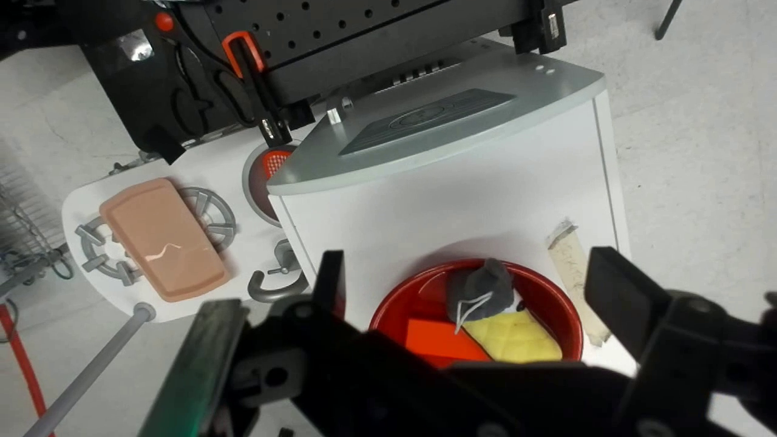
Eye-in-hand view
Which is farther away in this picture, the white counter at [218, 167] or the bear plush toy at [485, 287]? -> white counter
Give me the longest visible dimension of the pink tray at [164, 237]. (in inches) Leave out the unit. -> 8.9
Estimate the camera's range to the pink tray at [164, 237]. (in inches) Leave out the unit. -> 30.9
